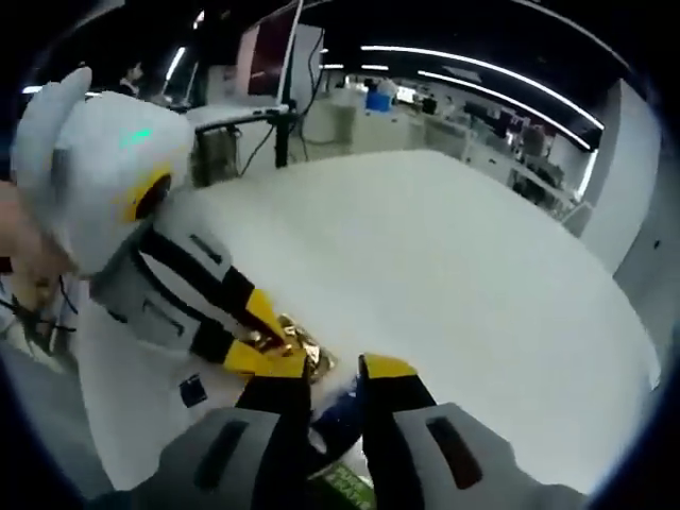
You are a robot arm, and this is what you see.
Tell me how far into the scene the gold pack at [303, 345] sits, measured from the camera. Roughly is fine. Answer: Approximately 17 centimeters
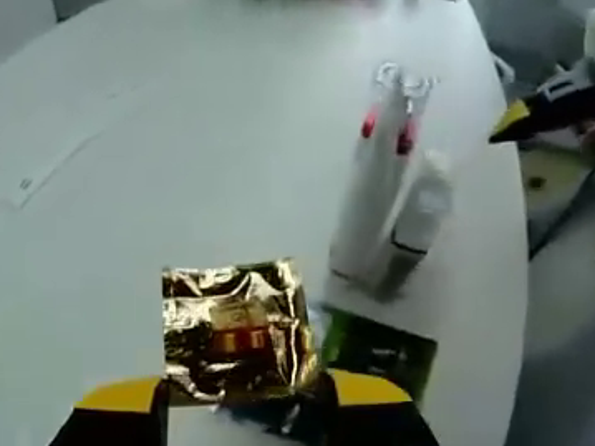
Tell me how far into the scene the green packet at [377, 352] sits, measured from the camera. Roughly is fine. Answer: Approximately 27 centimeters
